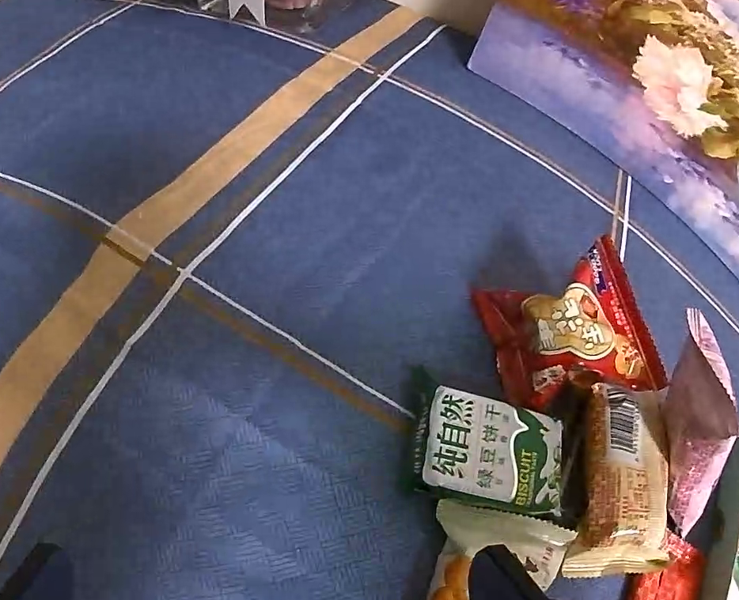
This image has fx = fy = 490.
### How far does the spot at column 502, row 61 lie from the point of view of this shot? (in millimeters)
Around 349mm.

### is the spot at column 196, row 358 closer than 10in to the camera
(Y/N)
Y.

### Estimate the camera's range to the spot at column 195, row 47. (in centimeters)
Estimated at 30.7cm.

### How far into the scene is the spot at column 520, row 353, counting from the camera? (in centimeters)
21.8cm, roughly.

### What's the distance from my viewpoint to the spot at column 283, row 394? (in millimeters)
Estimated at 189mm.

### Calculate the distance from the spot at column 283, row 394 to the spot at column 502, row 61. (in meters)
Around 0.319m, point to point.

